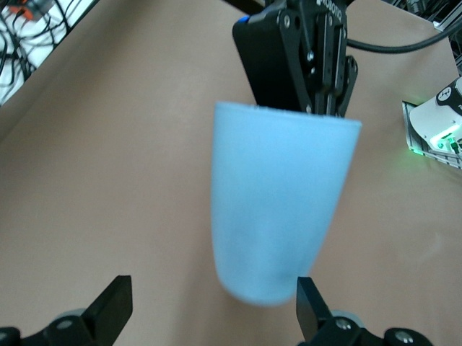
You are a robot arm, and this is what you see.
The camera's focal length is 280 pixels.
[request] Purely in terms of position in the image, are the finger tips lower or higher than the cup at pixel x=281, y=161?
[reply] lower
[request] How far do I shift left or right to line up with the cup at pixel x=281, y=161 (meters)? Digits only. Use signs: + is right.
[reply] +0.036
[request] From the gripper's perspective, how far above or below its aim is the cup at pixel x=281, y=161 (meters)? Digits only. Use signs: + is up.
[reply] +0.071
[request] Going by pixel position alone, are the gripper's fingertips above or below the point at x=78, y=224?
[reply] below
